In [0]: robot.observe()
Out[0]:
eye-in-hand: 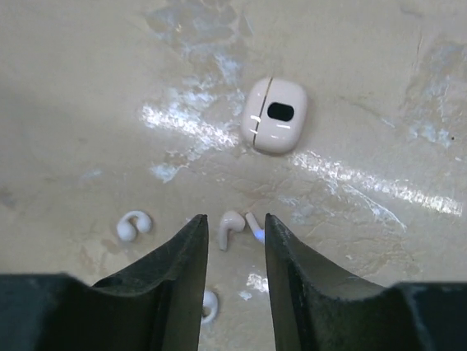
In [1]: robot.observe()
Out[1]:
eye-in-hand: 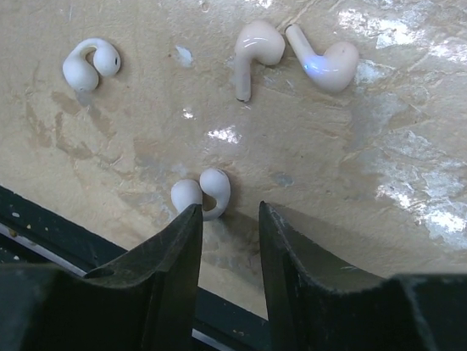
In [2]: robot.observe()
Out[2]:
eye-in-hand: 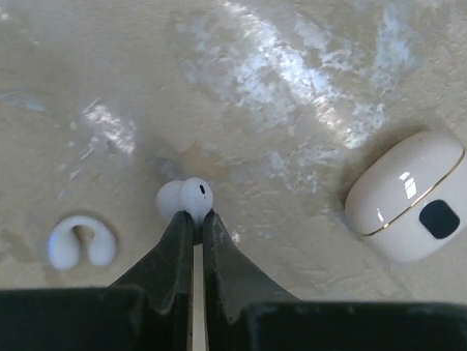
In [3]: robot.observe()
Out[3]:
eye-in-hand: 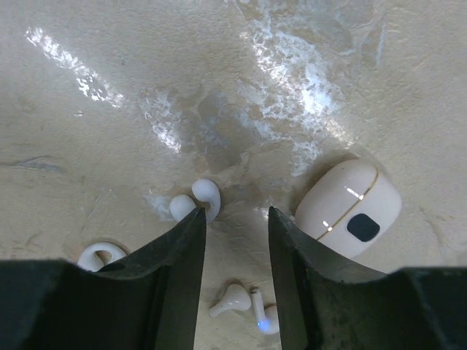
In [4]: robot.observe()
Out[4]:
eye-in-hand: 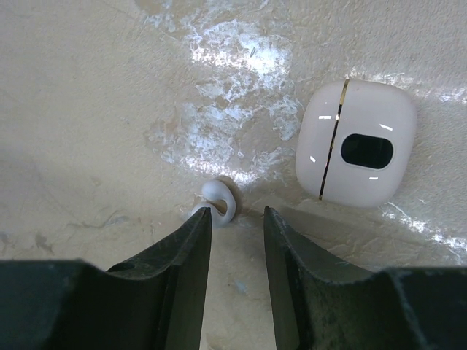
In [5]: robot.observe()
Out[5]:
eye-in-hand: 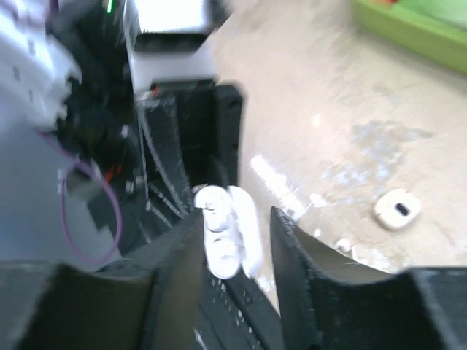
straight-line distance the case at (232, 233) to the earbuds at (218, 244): 1.2 cm
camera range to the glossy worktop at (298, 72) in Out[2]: 16.4 cm
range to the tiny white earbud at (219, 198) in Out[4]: 16.7 cm
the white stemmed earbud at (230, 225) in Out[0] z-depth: 23.9 cm
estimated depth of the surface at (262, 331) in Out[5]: 36.3 cm
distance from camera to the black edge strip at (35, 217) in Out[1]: 21.5 cm
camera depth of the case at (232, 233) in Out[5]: 20.2 cm
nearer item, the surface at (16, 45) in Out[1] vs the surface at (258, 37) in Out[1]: the surface at (258, 37) in Out[1]
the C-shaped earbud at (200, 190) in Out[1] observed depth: 15.7 cm
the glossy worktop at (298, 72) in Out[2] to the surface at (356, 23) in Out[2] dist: 2.9 cm
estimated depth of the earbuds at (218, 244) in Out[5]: 19.9 cm
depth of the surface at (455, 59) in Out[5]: 42.8 cm
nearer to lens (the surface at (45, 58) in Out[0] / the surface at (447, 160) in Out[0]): the surface at (447, 160) in Out[0]
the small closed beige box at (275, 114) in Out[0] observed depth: 22.9 cm
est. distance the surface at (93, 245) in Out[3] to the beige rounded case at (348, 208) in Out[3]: 14.2 cm
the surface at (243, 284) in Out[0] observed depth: 24.4 cm
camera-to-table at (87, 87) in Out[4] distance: 19.2 cm
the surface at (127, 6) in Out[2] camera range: 14.8 cm
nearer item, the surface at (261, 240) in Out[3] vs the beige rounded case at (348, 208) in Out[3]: the beige rounded case at (348, 208) in Out[3]
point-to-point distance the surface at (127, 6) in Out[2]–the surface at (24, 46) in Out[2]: 4.2 cm
